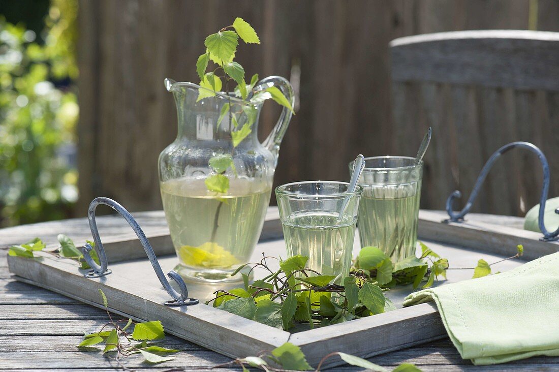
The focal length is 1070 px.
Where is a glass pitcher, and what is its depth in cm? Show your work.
Position in the image: (234, 160)
Edge pixels: (204, 281), (229, 93)
Size in pixels = sqrt((229 - 204)**2 + (281 - 93)**2) = 190 px
Physical size ~ 20.9 cm
Depth = focal length * physical size / size in pixels = 1070 * 20.9 / 190 = 117.7 cm
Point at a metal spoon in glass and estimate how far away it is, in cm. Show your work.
Position in the image: (353, 181)
Edge pixels: (339, 220), (362, 155)
Size in pixels = sqrt((362 - 339)**2 + (220 - 155)**2) = 69 px
Physical size ~ 7.2 cm
Depth = focal length * physical size / size in pixels = 1070 * 7.2 / 69 = 111.7 cm
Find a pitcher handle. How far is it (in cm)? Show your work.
Position in the image: (283, 116)
Edge pixels: (277, 164), (279, 76)
Size in pixels = sqrt((279 - 277)**2 + (164 - 76)**2) = 88 px
Physical size ~ 10.3 cm
Depth = focal length * physical size / size in pixels = 1070 * 10.3 / 88 = 125.2 cm
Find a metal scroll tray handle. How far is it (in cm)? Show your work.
Position in the image: (146, 246)
Edge pixels: (87, 214), (194, 304)
Size in pixels = sqrt((194 - 87)**2 + (304 - 214)**2) = 140 px
Physical size ~ 14.2 cm
Depth = focal length * physical size / size in pixels = 1070 * 14.2 / 140 = 108.5 cm
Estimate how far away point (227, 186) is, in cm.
115.3
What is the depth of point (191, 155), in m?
1.177
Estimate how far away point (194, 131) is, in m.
1.183
